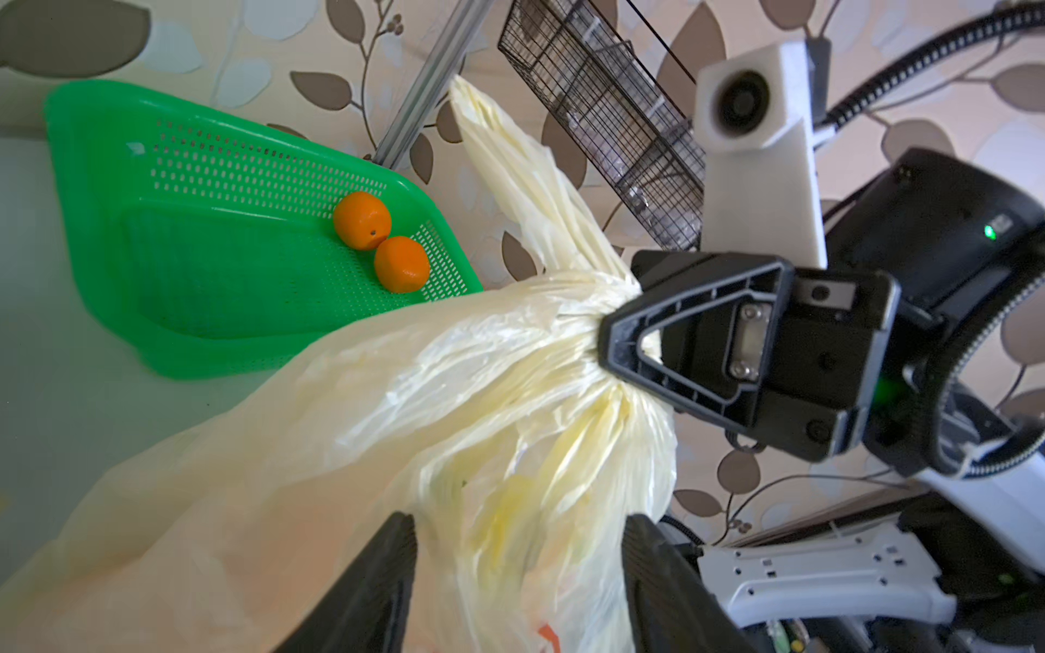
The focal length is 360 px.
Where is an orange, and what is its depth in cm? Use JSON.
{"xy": [361, 211], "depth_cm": 49.1}
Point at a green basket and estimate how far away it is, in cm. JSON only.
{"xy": [215, 270], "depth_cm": 37.4}
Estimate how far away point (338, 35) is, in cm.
49.8
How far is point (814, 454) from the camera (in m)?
0.135
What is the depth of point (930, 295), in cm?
18.7
